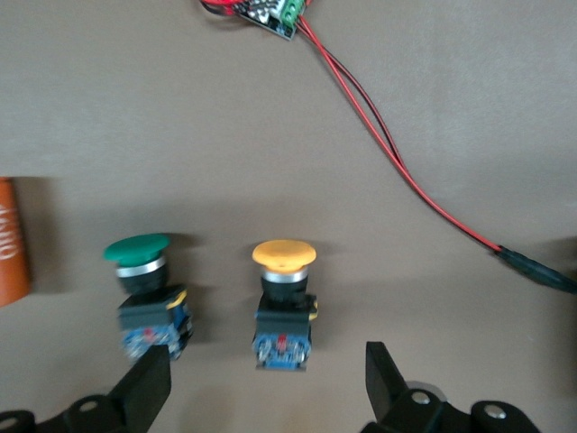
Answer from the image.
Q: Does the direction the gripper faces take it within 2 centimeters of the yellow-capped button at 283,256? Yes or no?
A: No
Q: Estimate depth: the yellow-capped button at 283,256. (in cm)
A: 20.2 centimeters
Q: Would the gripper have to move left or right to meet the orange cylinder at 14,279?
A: Left
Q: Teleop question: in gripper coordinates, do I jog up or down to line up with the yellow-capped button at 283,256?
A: Up
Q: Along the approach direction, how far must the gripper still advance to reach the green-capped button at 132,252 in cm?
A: 4.7 centimeters
